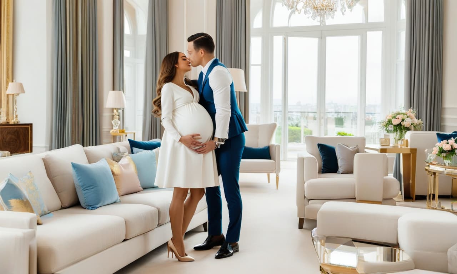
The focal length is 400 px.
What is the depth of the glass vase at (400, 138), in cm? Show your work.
Edge pixels: (399, 131), (399, 146)
True size ≈ 19.2 cm
Apparent size = 146 − 131 = 15 px
Depth = focal length × true size / apparent size = 400 × 19.2 / 15 = 512.0 cm
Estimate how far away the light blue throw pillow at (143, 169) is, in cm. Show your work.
Edge pixels: (141, 151), (151, 188)
True size ≈ 32.1 cm
Apparent size = √((151 − 141)² + (188 − 151)²) = 38 px
Depth = focal length × true size / apparent size = 400 × 32.1 / 38 = 337.9 cm
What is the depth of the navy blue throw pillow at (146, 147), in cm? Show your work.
Edge pixels: (129, 144), (160, 144)
True size ≈ 28.2 cm
Apparent size = 160 − 129 = 31 px
Depth = focal length × true size / apparent size = 400 × 28.2 / 31 = 363.9 cm
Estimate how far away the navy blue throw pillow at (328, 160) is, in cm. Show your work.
Edge pixels: (325, 144), (330, 173)
True size ≈ 31.8 cm
Apparent size = √((330 − 325)² + (173 − 144)²) = 29 px
Depth = focal length × true size / apparent size = 400 × 31.8 / 29 = 438.6 cm
